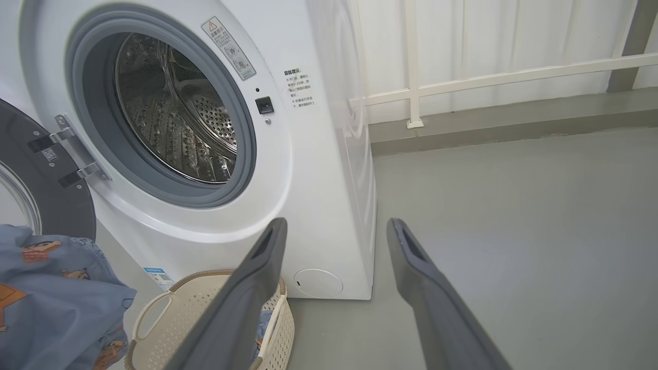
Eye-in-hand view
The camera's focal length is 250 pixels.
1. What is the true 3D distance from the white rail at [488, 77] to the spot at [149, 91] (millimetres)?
1141 millimetres
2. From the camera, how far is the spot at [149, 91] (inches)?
19.9 inches
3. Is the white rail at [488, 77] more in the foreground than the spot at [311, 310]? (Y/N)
N
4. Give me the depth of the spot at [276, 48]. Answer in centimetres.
28.8 centimetres
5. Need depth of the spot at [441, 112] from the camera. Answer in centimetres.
117.7 centimetres
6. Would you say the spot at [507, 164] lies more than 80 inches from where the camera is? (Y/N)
N
